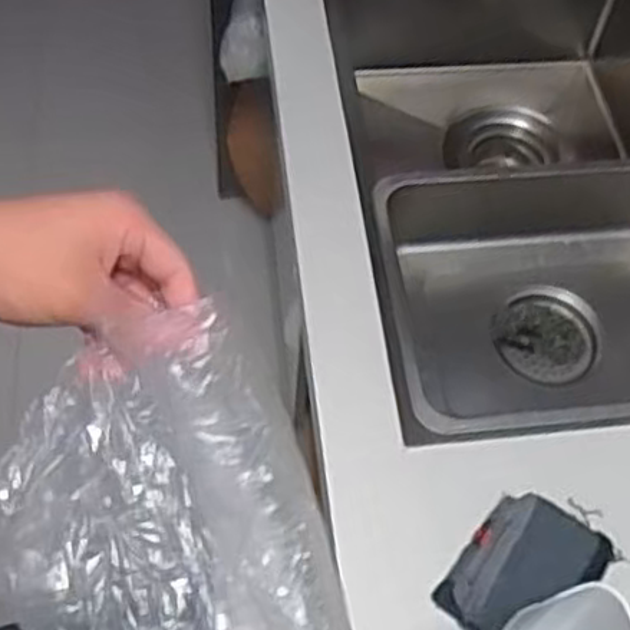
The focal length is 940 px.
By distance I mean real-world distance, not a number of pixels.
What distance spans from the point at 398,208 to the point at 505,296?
196 millimetres

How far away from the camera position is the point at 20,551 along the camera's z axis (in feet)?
1.41

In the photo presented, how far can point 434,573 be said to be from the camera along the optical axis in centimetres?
81.2

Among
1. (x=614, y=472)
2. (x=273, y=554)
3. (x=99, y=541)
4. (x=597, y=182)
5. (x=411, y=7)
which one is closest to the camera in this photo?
(x=273, y=554)

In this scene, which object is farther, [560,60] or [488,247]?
[560,60]

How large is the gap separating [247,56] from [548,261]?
1.983ft

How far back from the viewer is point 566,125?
1.40 metres

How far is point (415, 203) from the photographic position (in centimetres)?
101.5

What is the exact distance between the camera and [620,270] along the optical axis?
1109mm

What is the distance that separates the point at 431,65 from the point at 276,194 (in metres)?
0.62

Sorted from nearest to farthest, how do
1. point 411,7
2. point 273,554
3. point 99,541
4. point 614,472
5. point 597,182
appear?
point 273,554, point 99,541, point 614,472, point 597,182, point 411,7

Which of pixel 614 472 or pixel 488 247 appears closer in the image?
pixel 614 472

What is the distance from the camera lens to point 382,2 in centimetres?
129.3

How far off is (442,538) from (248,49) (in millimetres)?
867

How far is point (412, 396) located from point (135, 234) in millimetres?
456

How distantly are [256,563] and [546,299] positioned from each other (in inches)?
28.21

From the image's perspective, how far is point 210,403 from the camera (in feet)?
1.25

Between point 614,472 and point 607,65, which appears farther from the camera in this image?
point 607,65

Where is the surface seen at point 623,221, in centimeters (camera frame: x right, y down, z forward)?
(35.8, -10.8, 108.0)

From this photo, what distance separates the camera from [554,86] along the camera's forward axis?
4.520 ft

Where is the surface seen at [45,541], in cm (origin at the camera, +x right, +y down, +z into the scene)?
(-12.2, 10.2, 44.6)

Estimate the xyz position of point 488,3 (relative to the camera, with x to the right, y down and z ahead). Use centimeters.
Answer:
(25.3, -45.3, 133.1)

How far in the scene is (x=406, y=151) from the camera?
135.2 centimetres
